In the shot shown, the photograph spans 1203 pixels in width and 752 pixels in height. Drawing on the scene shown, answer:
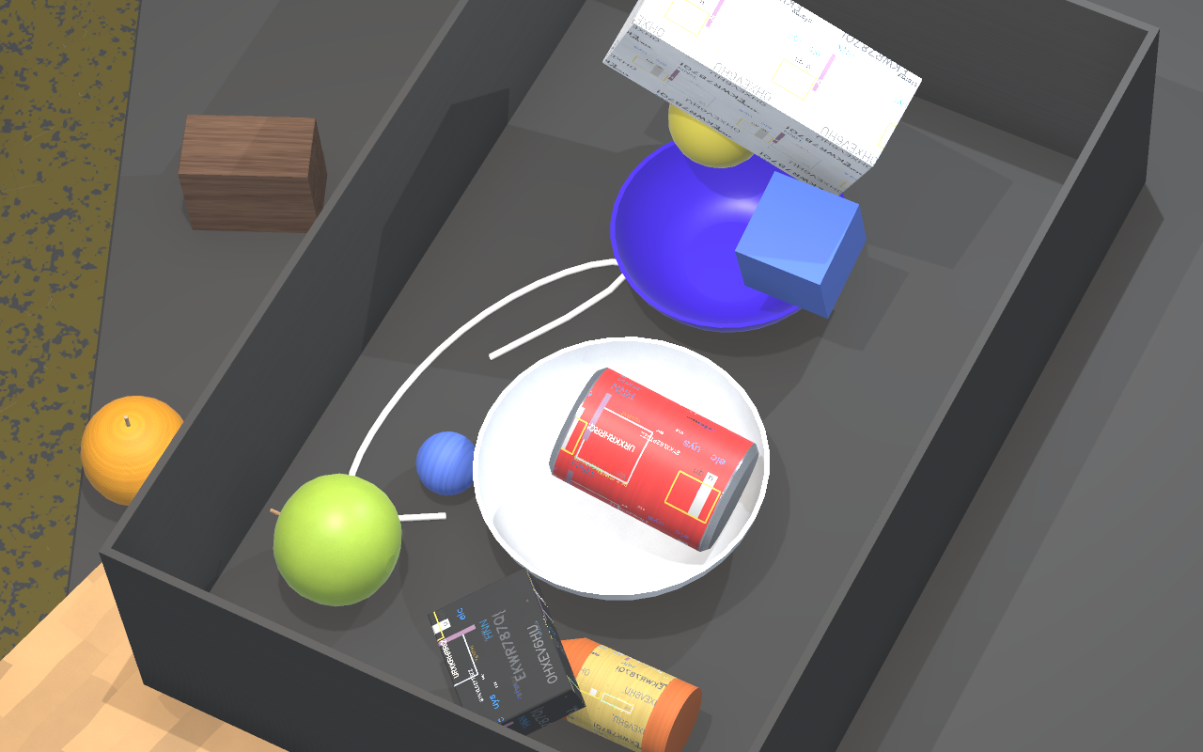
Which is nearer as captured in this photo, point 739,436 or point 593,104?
point 739,436

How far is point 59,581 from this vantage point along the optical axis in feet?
11.24

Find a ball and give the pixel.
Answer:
(446,463)

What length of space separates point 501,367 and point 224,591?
0.23m

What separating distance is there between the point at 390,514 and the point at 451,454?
66 millimetres

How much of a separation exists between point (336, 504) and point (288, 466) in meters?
0.11

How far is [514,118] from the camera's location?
2.77 metres

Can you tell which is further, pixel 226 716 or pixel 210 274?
pixel 210 274

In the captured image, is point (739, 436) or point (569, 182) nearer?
point (739, 436)

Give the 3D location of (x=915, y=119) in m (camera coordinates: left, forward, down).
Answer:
(-0.206, 2.749, -0.168)

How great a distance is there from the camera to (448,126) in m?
2.67

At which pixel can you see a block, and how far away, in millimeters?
[252, 173], 2684 millimeters

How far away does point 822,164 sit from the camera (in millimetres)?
2578

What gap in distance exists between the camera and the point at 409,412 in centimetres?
265.7

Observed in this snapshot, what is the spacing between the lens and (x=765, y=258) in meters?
2.58

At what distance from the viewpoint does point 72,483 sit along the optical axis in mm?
3473

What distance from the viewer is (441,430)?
2.65 m

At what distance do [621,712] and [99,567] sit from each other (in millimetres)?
358

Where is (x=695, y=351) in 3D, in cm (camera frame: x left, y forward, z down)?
(-6.0, 266.8, -1.6)
